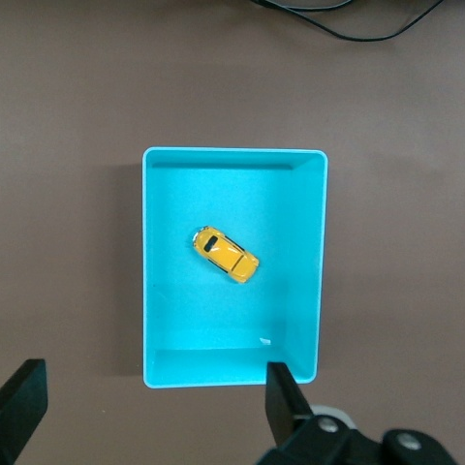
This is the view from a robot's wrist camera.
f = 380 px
In image coordinates, must the bin at pixel (233, 152) move up or down to reach the car?
Answer:
down
Is the car too wide to fit in the gripper, which opens to 2.2 inches?
Answer:
no
